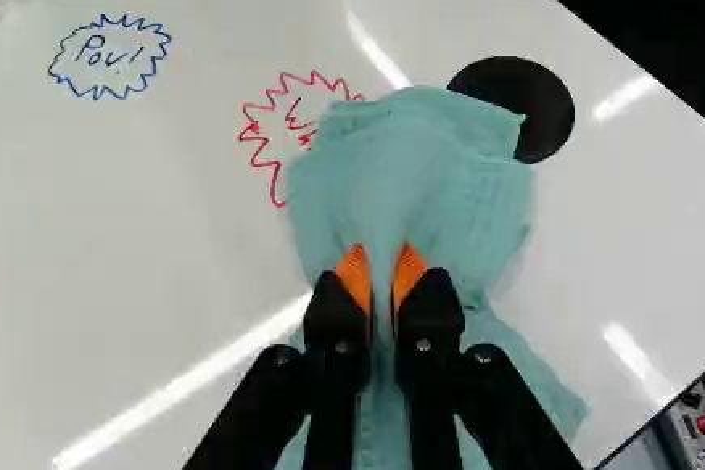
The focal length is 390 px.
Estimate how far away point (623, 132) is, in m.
0.255
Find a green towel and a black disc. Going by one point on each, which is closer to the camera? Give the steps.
Green towel: at (409, 169), depth ≈ 21.5 cm
Black disc: at (531, 98), depth ≈ 27.0 cm
Depths: 21.5 < 27.0
Closer: green towel
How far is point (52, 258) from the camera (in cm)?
26.2
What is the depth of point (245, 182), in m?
0.269
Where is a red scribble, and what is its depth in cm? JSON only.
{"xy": [269, 163], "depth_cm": 27.3}
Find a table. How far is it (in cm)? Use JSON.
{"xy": [24, 340], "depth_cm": 24.2}
